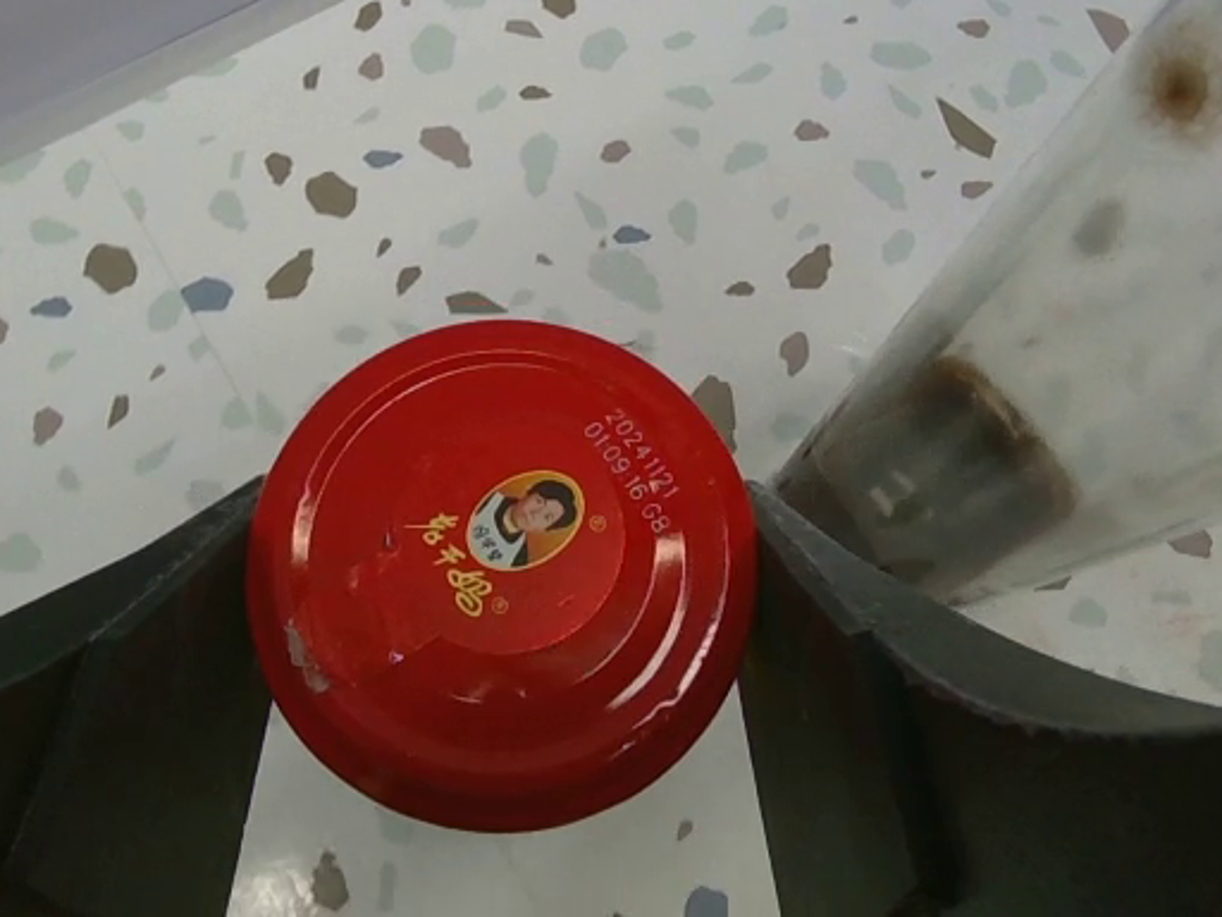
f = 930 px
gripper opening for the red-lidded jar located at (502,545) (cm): 6.4
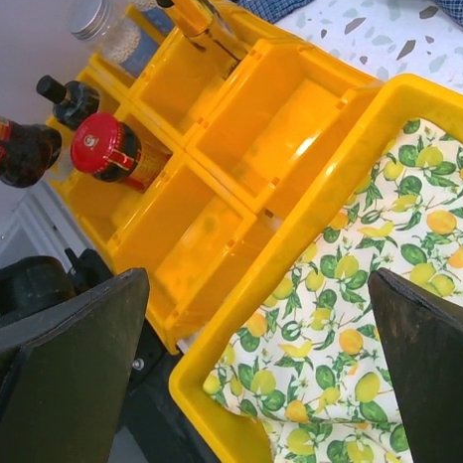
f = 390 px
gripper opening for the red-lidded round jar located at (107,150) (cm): 5.8
